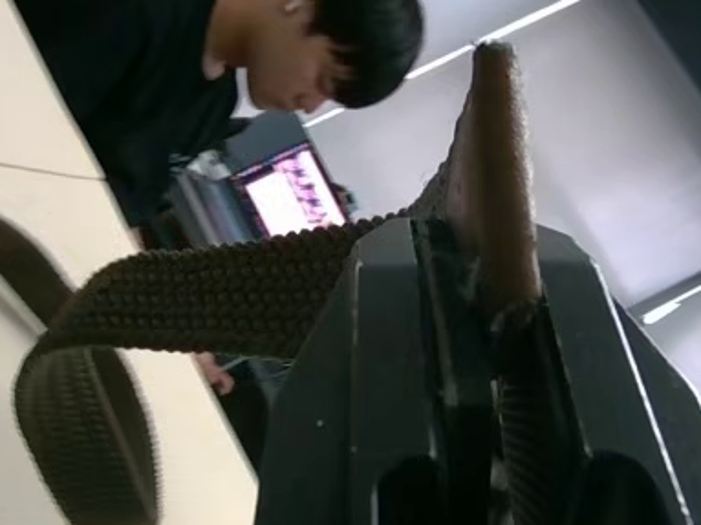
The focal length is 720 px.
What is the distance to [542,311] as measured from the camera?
0.067m

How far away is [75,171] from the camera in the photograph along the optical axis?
56.9 cm

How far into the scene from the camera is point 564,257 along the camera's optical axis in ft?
0.239

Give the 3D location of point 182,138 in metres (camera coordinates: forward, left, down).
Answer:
(1.009, 0.231, -0.172)

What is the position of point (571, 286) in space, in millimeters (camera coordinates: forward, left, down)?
(69, -21, 2)

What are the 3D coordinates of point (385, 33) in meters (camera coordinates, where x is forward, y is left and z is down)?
(0.907, -0.044, -0.290)

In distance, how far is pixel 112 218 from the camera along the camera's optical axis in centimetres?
59.5

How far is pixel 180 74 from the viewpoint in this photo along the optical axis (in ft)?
3.123

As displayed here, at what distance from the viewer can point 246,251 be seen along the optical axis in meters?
0.122

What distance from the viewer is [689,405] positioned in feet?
0.200

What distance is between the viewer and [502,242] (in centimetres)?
6.7

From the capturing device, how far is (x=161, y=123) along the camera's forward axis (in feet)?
3.183
